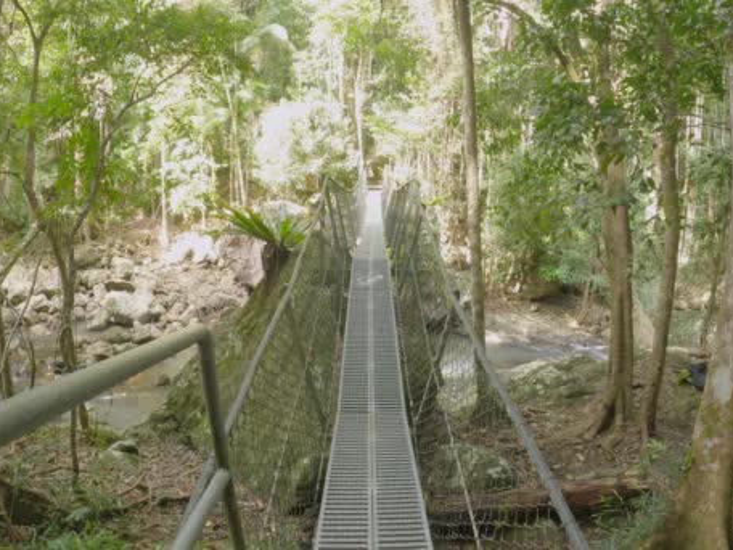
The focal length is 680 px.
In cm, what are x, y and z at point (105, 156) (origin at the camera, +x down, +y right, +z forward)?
(-80, -176, 462)

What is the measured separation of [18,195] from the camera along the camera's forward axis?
35.4 ft

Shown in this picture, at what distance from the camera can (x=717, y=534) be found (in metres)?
2.15

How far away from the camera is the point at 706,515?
7.21 ft

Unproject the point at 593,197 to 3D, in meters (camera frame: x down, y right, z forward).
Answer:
(-0.44, 1.28, 3.79)

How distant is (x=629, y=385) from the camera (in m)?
4.18

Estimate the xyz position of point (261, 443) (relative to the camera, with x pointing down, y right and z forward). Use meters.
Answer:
(0.53, -0.33, 2.14)

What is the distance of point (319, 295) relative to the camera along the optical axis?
427 centimetres

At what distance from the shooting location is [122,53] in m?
4.58

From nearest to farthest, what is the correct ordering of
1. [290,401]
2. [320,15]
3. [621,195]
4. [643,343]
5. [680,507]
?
[680,507]
[290,401]
[621,195]
[643,343]
[320,15]

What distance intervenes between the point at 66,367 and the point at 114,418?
99.1 inches

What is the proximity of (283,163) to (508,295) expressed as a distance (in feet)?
19.1

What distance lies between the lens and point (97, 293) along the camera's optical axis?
1258 cm

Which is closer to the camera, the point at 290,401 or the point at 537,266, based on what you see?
the point at 290,401

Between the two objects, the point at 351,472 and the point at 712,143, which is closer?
the point at 351,472

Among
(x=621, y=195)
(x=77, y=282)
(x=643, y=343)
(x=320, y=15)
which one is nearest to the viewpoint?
(x=621, y=195)

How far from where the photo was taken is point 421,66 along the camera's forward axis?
37.5ft

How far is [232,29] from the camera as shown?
493 centimetres

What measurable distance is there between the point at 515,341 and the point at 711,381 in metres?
8.24

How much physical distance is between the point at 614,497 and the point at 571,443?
1.05 m

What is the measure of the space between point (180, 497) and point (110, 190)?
7.50ft

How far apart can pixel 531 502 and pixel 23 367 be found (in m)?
7.01
